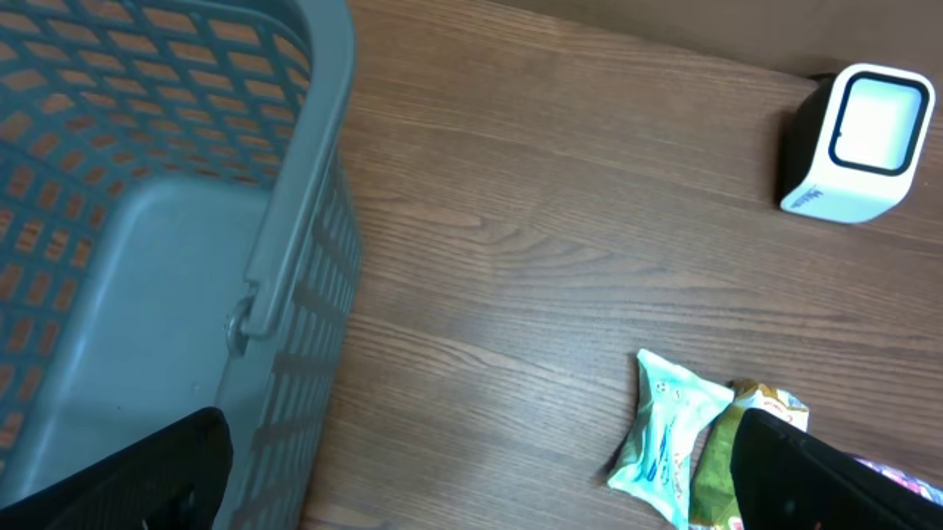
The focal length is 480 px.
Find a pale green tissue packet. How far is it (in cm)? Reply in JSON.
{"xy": [682, 399], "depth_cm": 40.5}
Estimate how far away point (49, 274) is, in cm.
37.9
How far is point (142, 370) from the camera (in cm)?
40.7
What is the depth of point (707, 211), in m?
0.480
